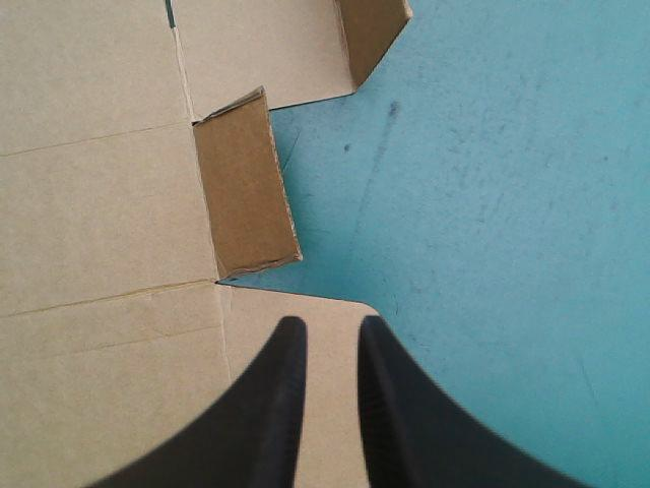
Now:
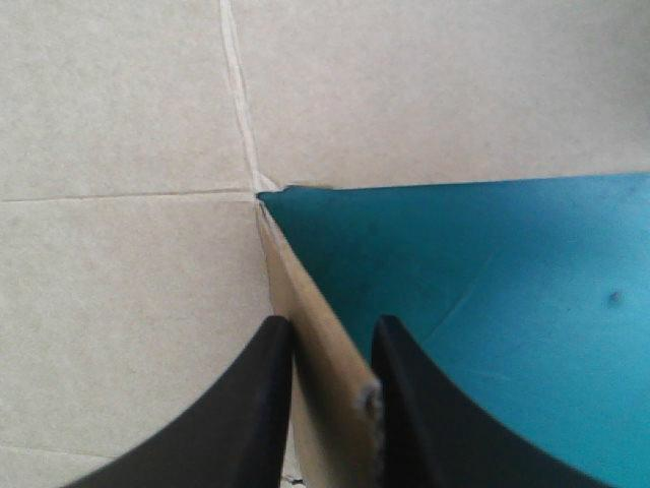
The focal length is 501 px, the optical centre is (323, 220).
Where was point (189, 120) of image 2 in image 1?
[161, 96]
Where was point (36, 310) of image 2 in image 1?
[62, 210]
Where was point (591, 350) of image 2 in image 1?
[342, 175]
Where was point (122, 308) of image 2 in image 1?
[118, 198]
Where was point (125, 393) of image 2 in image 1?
[114, 253]
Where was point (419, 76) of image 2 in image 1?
[259, 71]
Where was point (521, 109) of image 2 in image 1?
[297, 79]
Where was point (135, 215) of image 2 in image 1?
[130, 145]
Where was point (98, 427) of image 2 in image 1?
[93, 283]
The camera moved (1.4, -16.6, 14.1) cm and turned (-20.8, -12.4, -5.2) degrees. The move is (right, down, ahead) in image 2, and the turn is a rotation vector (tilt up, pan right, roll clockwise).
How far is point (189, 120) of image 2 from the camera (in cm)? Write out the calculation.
Match in image 1: (161, 96)
Lens distortion: small
Without the rotation = (161, 96) rotated by (20.8, 12.4, 5.2) degrees = (280, -127)
Parallax in y = -127 - 120 = -247 px
Pixels from centre = -127 - 220 = -347 px
Depth = (focal length * move down - pixels from centre * move ahead) / parallax = (501 * (-16.6) - (-347) * 14.1) / (-247) = (-8316.6 - (-4892.7)) / (-247) = -3423.9 / (-247) = 13.9 cm
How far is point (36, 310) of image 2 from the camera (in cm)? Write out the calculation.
Match in image 1: (62, 210)
Lens distortion: small
Without the rotation = (62, 210) rotated by (20.8, 12.4, 5.2) degrees = (184, 7)
Parallax in y = 7 - 310 = -303 px
Pixels from centre = 7 - 220 = -213 px
Depth = (focal length * move down - pixels from centre * move ahead) / parallax = (501 * (-16.6) - (-213) * 14.1) / (-303) = (-8316.6 - (-3003.3)) / (-303) = -5313.3 / (-303) = 17.5 cm
